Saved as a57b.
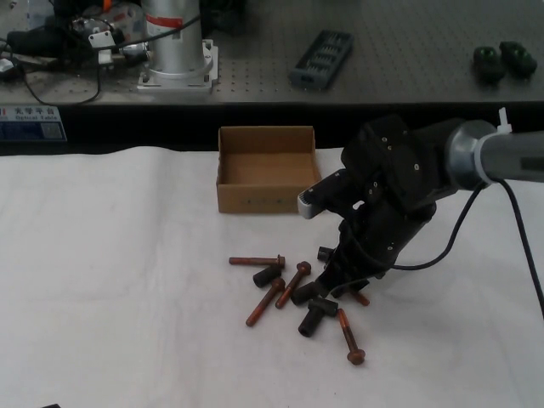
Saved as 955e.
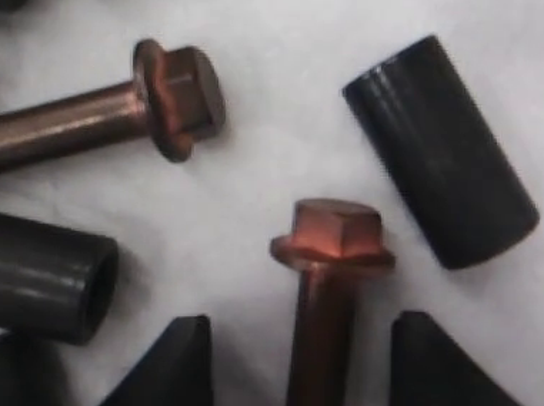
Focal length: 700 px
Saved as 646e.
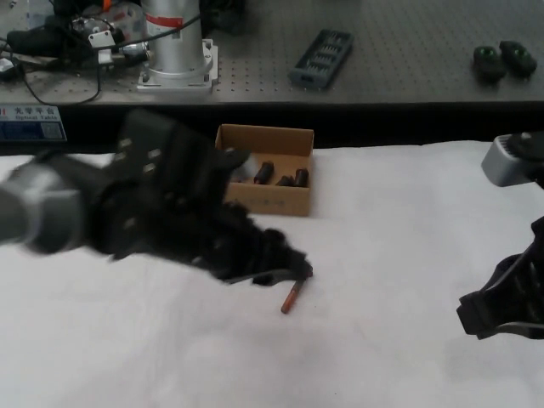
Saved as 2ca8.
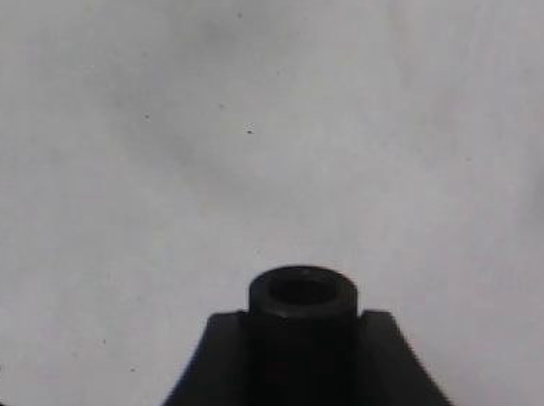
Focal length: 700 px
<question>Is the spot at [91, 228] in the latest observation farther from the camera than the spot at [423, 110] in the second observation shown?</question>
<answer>Yes</answer>
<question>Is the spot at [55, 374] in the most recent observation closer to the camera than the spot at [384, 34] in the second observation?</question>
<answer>No</answer>
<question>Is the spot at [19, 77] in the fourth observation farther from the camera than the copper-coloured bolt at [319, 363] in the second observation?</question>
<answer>Yes</answer>
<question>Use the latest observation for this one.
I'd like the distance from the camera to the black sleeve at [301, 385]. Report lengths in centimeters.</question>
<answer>10.5 cm</answer>
